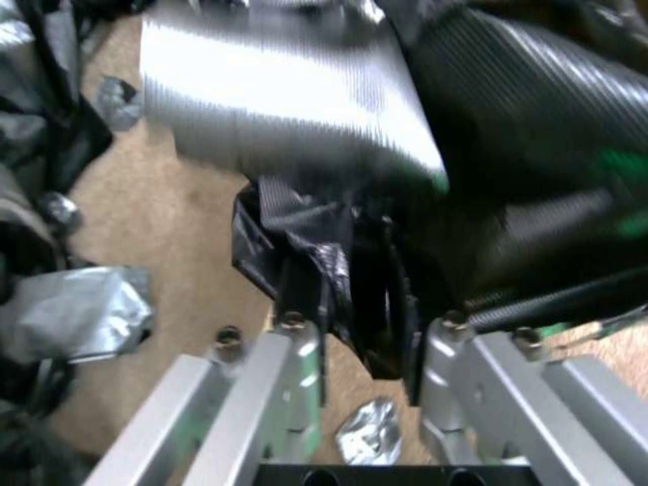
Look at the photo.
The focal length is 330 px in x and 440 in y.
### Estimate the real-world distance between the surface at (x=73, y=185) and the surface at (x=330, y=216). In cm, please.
37.0

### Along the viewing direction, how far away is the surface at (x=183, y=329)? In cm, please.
32.9

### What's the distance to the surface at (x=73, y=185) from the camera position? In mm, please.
360

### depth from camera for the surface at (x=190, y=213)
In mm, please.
364

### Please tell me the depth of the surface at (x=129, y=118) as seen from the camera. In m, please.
0.391

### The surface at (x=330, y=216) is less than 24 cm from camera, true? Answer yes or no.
yes

